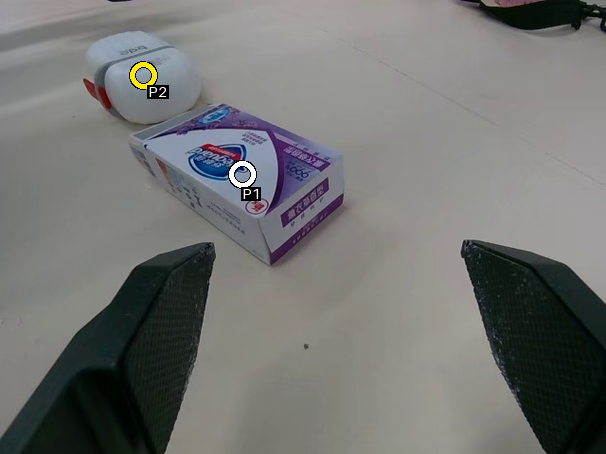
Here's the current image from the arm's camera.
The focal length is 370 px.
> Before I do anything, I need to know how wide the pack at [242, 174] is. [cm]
6.4
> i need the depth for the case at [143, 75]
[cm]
24.9
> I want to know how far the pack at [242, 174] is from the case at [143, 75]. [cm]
13.2
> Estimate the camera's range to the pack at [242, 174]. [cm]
18.0
